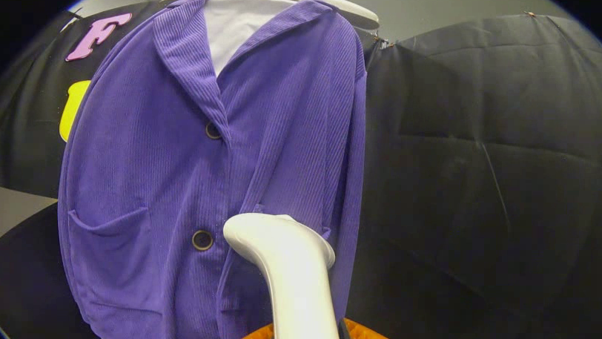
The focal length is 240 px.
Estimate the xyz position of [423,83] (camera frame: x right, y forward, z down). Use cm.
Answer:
(40.9, 72.4, -36.7)

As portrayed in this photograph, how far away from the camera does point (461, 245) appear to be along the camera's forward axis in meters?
0.47

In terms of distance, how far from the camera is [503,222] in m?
0.39

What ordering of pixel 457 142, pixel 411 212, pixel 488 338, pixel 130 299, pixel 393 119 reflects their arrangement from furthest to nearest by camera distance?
pixel 393 119 > pixel 411 212 > pixel 457 142 > pixel 488 338 > pixel 130 299

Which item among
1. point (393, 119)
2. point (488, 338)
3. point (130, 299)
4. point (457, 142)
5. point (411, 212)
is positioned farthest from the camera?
point (393, 119)

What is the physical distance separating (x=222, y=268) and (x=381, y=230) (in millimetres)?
644

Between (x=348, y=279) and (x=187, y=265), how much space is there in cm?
19.8

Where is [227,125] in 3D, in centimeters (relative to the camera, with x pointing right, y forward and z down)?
(-7.1, 22.9, -5.1)

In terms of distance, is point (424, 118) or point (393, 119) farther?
point (393, 119)

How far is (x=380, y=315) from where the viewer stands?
61.3cm

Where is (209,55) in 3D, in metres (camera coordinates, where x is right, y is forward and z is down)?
(-0.101, 0.233, -0.154)

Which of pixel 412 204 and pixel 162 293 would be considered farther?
pixel 412 204

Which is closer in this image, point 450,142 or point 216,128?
point 216,128

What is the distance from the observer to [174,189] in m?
0.23

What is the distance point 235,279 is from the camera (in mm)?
221

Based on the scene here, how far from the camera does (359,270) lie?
78.5 cm

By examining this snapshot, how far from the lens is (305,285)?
0.365ft

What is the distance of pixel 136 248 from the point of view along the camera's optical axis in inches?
8.32

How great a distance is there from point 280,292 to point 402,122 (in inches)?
31.97

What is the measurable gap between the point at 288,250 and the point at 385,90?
947 millimetres

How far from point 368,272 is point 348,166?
63.1 centimetres

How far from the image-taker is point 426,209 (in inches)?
23.88

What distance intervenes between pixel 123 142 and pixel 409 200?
707 millimetres
